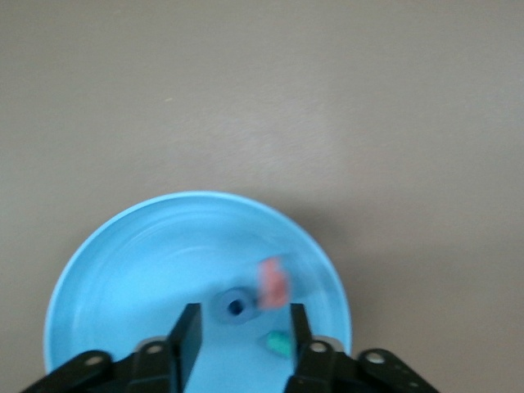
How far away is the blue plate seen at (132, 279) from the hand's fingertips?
about 3.9 in

